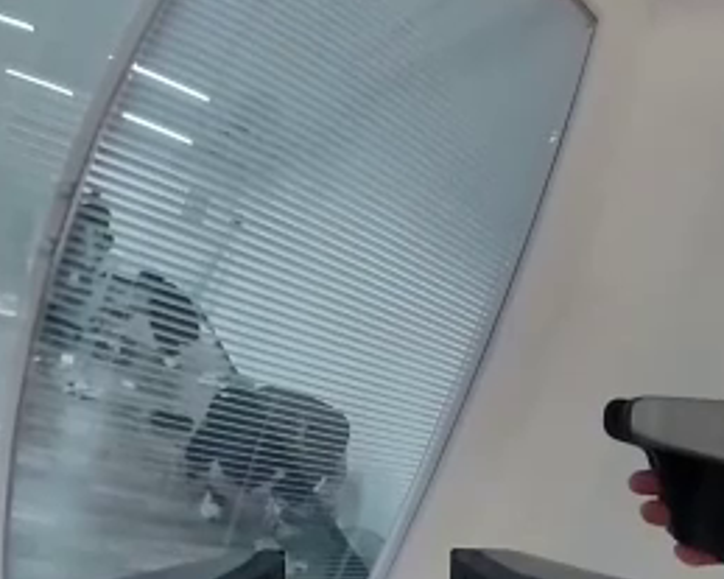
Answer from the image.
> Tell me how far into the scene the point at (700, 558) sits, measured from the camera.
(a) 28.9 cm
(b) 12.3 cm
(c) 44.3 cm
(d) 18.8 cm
(d) 18.8 cm
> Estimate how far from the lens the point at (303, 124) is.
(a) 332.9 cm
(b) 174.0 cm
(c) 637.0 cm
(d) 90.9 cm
(d) 90.9 cm
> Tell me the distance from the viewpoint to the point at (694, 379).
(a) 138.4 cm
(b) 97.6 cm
(b) 97.6 cm
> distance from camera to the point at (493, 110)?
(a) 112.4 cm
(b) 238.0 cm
(a) 112.4 cm
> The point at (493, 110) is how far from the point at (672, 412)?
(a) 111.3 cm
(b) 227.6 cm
(a) 111.3 cm
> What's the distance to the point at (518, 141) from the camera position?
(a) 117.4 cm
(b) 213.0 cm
(a) 117.4 cm
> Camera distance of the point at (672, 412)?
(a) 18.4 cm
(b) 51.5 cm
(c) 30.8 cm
(a) 18.4 cm
